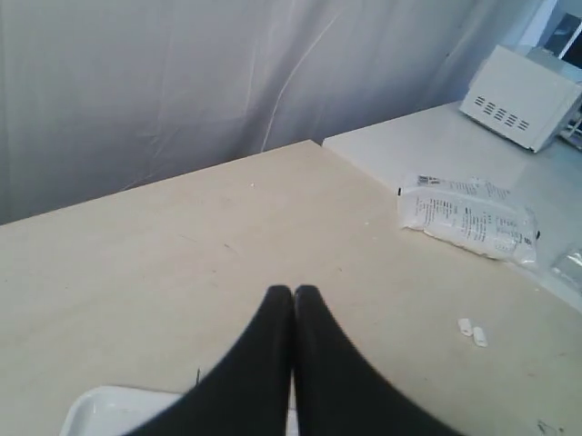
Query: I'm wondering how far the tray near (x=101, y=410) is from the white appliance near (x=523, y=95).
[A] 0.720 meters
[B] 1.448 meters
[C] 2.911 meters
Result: [B] 1.448 meters
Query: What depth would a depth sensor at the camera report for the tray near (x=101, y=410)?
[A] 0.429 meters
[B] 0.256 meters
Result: [A] 0.429 meters
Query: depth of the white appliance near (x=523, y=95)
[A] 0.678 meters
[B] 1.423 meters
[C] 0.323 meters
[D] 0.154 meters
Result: [B] 1.423 meters
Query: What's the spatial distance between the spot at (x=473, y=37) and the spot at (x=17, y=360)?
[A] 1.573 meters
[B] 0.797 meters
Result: [A] 1.573 meters
